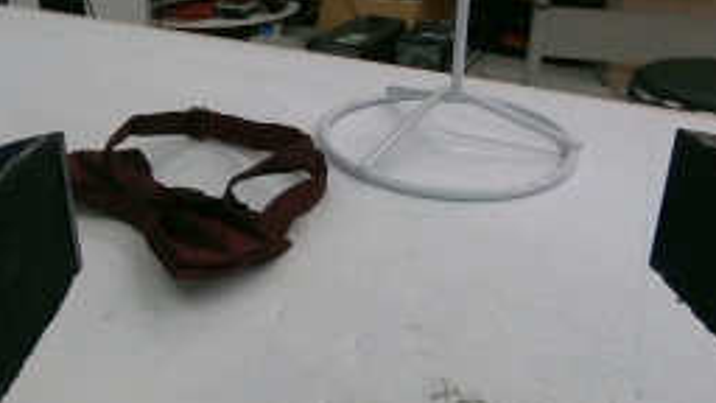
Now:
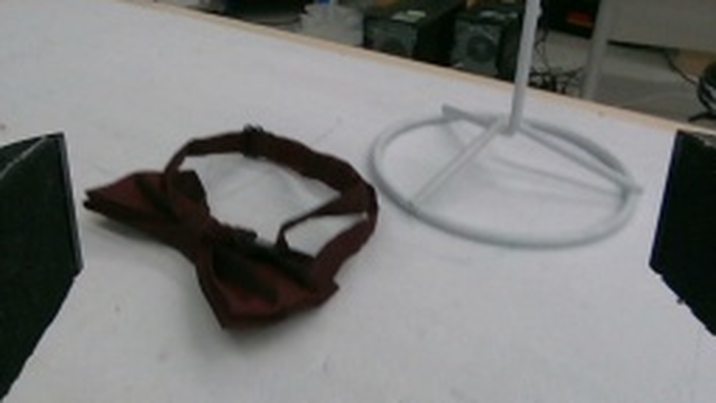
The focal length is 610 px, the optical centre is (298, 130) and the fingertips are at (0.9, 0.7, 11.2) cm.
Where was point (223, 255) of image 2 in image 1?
[171, 215]
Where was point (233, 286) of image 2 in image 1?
[182, 241]
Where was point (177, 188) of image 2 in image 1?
[121, 161]
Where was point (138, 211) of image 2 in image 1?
[81, 183]
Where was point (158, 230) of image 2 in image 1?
[102, 202]
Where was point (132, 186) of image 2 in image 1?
[74, 161]
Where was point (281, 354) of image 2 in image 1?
[234, 305]
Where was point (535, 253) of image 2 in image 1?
[484, 205]
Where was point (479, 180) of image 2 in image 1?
[425, 148]
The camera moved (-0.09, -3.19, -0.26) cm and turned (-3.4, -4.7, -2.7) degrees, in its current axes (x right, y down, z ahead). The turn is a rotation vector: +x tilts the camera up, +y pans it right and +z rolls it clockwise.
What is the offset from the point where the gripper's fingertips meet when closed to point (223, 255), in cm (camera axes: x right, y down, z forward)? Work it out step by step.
Match in image 1: (171, 215)
Lens distortion: small
Without the rotation = (171, 215) rotated by (3.4, 4.7, 2.7) degrees = (220, 173)
Shift in y = 173 - 255 = -82 px
Pixels from centre = 173 - 130 = 43 px
Depth = (focal length * move down - pixels from centre * move ahead) / shift = (610 * (-3.19) - 43 * (-0.26)) / (-82) = (-1945.9 - (-11.18)) / (-82) = -1934.72 / (-82) = 23.6 cm
Right of the camera = (x - centre x) * depth / focal length = (223 - 298) * 23.6 / 610 = -2.9 cm
Down from the camera = (y - centre y) * depth / focal length = (255 - 130) * 23.6 / 610 = 4.8 cm
Offset = (right, down, depth) - fingertips = (-2.9, 4.8, 23.6) - (0.9, 0.7, 11.2) = (-3.8, 4.1, 12.4) cm
Would closing now pinch that exact spot? no
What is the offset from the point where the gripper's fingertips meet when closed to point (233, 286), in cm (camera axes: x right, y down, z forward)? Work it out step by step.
Match in image 1: (182, 241)
Lens distortion: small
Without the rotation = (182, 241) rotated by (3.4, 4.7, 2.7) degrees = (230, 199)
Shift in y = 199 - 286 = -87 px
Pixels from centre = 199 - 130 = 69 px
Depth = (focal length * move down - pixels from centre * move ahead) / shift = (610 * (-3.19) - 69 * (-0.26)) / (-87) = (-1945.9 - (-17.94)) / (-87) = -1927.96 / (-87) = 22.2 cm
Right of the camera = (x - centre x) * depth / focal length = (233 - 298) * 22.2 / 610 = -2.4 cm
Down from the camera = (y - centre y) * depth / focal length = (286 - 130) * 22.2 / 610 = 5.7 cm
Offset = (right, down, depth) - fingertips = (-2.4, 5.7, 22.2) - (0.9, 0.7, 11.2) = (-3.3, 5.0, 11.0) cm
Would closing now pinch that exact spot? no
